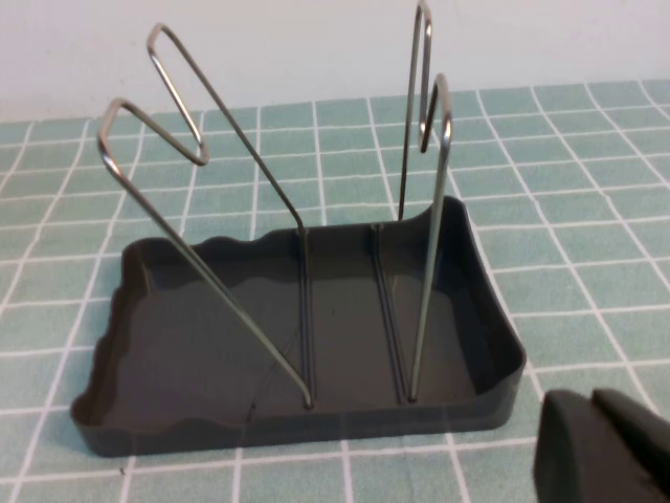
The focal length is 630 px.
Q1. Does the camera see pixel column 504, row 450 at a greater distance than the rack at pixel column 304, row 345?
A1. no

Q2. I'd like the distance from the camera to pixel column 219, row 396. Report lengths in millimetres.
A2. 334 millimetres from the camera.

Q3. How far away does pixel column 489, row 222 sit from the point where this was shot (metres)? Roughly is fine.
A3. Looks like 0.46 metres.

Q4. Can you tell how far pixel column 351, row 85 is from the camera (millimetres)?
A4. The depth is 608 millimetres.

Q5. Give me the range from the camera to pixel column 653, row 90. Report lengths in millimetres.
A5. About 628 millimetres from the camera.

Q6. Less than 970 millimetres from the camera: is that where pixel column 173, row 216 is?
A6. yes

